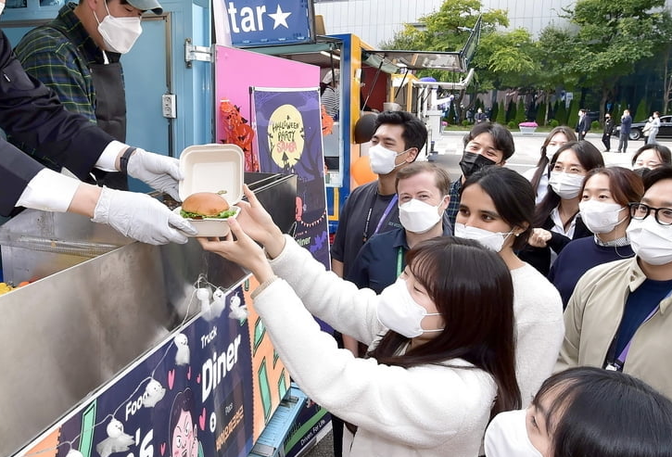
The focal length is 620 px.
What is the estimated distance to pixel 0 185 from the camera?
5.05 feet

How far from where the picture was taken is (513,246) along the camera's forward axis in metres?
2.80

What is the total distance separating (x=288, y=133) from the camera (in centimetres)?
464

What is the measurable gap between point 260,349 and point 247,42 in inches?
178

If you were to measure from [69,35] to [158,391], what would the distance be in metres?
1.93

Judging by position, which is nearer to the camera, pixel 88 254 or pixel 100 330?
pixel 100 330

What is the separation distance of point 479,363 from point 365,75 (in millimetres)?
11231

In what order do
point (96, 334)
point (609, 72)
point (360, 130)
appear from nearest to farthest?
point (96, 334), point (360, 130), point (609, 72)

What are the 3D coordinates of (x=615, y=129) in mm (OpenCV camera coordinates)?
(13990, -5042, 33611)

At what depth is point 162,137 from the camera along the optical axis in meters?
3.65

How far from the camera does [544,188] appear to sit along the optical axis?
475 centimetres

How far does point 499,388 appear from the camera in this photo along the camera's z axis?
5.77ft

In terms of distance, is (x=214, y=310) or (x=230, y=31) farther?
(x=230, y=31)

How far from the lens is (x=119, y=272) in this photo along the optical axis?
1611mm

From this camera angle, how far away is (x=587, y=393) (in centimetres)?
122

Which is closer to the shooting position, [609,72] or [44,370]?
[44,370]

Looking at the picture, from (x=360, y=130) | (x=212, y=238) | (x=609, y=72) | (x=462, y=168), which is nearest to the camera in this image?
(x=212, y=238)

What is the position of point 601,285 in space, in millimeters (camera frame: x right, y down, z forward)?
(1008, 219, 2550)

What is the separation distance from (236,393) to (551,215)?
2.59 metres

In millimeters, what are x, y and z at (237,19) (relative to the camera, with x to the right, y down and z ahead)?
(-1046, -2209, 6420)

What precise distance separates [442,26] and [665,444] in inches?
1299

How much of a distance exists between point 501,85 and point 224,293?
1458 inches

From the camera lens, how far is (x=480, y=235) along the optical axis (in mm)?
2660
